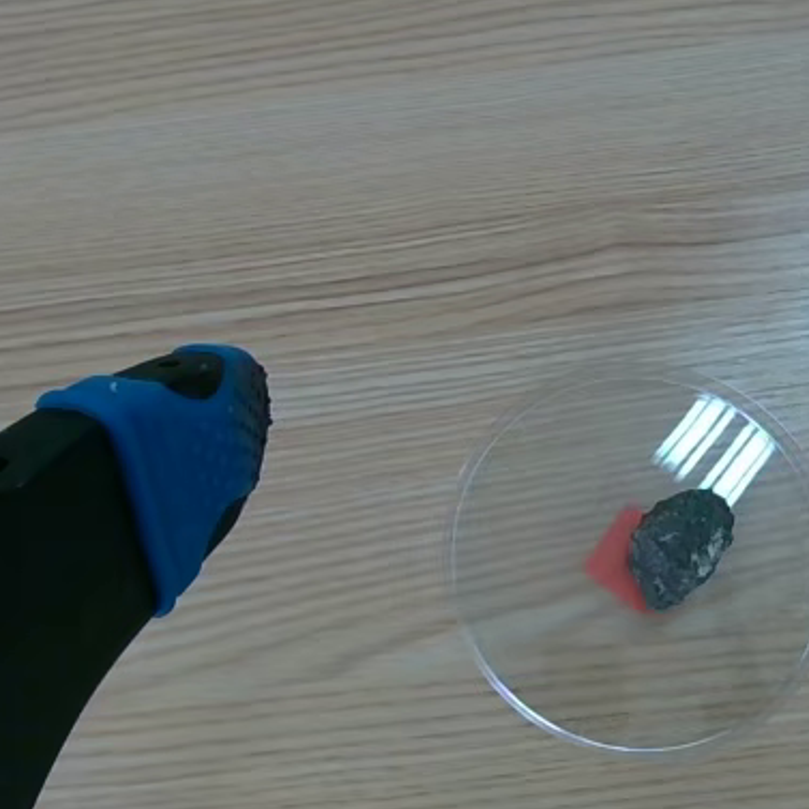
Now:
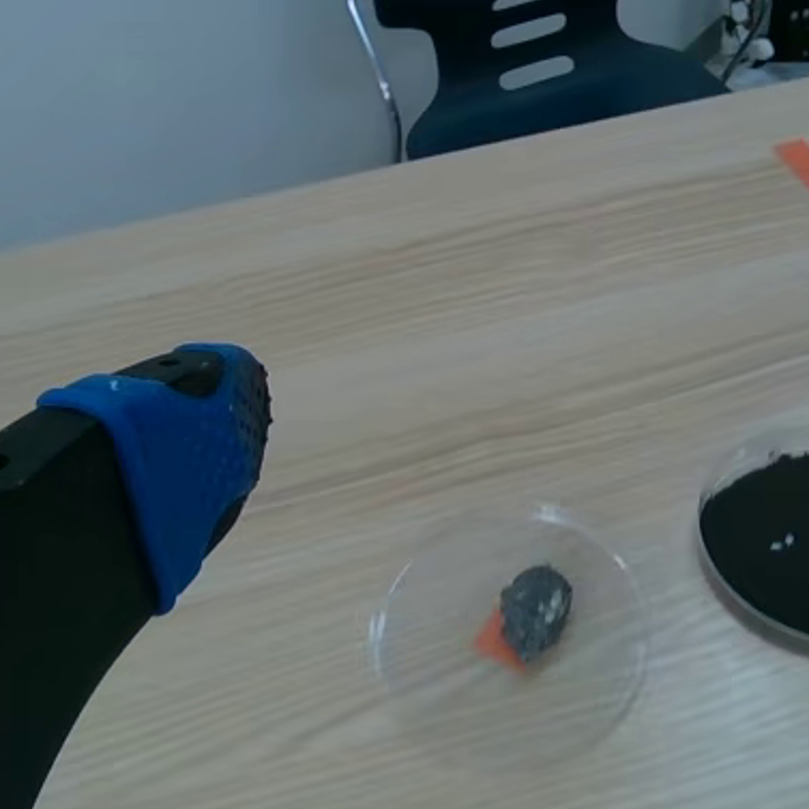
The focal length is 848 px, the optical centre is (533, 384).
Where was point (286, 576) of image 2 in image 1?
[335, 416]
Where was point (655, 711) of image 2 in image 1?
out of view
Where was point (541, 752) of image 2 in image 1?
[665, 734]
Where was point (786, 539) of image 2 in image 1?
out of view
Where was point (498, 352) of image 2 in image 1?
[654, 104]
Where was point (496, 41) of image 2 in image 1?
out of view
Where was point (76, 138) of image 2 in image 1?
out of view
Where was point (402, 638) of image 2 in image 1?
[489, 537]
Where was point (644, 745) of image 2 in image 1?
[803, 750]
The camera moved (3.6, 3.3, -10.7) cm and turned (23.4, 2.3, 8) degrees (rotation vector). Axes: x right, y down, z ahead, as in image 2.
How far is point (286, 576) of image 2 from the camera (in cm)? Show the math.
Match in image 1: (335, 416)
Lens distortion: small
With the camera's turn undone = (335, 416) rotated by (-23.4, -2.3, -8) degrees = (307, 826)
Disparity in y = 826 - 576 = 250 px
Pixels from centre = 826 - 384 = 442 px
Depth = (focal length · move down - pixels from centre · move ahead) / disparity = (848 · 3.3 - 442 · (-10.7)) / 250 = (2798.4 - (-4729.4)) / 250 = 7527.8 / 250 = 30.1 cm
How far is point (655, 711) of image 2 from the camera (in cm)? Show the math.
Match in image 1: out of view, so can't triangulate
Estimated depth ≈ 25.8 cm
